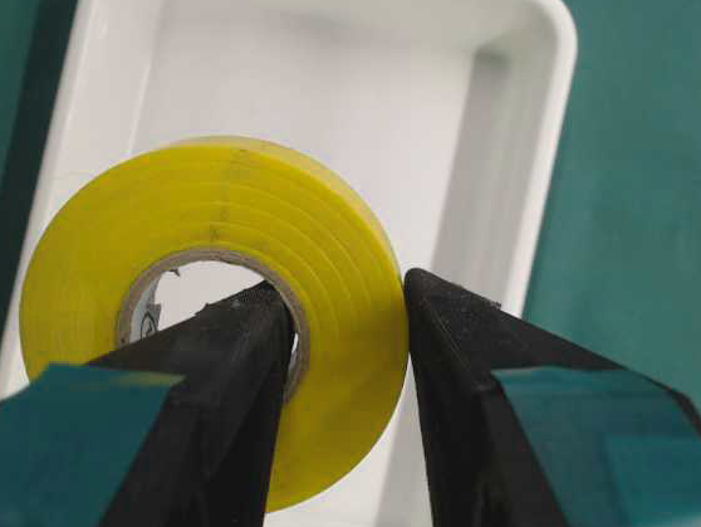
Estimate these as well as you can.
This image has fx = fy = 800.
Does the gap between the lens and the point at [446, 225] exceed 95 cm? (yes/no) No
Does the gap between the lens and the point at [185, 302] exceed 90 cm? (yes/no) No
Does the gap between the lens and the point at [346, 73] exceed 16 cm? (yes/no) Yes
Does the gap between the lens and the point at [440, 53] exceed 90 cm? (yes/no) No
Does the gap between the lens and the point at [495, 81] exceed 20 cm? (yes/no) Yes
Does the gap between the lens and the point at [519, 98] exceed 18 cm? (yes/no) Yes
